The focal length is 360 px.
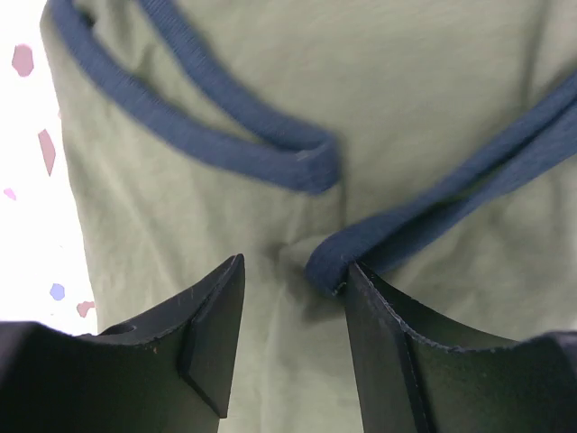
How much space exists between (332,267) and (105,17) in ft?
0.472

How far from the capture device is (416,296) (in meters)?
0.146

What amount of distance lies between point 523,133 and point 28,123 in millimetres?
230

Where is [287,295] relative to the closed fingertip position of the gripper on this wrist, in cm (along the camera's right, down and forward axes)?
(-0.3, 1.7, 1.9)

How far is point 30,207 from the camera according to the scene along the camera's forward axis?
0.675 ft

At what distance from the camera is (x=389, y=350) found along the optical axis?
0.076 meters

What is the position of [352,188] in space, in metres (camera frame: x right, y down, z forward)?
(0.023, -0.014, 0.146)

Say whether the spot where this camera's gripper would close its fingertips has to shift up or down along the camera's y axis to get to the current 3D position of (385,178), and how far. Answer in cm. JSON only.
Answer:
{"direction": "up", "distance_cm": 3.5}

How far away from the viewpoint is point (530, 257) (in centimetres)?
13.1

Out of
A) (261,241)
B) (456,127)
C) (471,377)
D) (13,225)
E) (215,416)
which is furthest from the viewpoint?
(13,225)

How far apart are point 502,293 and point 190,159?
144mm

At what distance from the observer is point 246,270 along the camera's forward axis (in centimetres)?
17.2

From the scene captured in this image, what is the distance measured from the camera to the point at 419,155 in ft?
0.441

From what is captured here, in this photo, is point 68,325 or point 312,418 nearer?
point 312,418

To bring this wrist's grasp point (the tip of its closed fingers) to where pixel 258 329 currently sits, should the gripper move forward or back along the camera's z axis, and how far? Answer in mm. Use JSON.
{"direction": "forward", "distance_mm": 32}

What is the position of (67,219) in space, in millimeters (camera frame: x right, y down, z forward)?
(-130, -1, 200)

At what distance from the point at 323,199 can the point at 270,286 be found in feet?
0.169

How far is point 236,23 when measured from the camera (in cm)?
13.7

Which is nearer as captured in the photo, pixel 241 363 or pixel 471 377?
pixel 471 377

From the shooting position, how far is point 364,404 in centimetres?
10.3

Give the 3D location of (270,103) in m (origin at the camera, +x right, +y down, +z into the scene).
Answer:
(-0.010, -0.048, 0.144)

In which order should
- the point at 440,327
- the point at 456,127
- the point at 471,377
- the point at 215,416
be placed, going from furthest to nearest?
the point at 456,127, the point at 215,416, the point at 440,327, the point at 471,377

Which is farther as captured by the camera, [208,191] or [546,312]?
[208,191]

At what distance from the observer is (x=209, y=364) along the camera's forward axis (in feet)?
0.297

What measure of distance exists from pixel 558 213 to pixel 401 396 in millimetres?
99

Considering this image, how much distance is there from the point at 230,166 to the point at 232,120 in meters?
0.019

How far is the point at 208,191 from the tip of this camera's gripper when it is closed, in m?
0.054
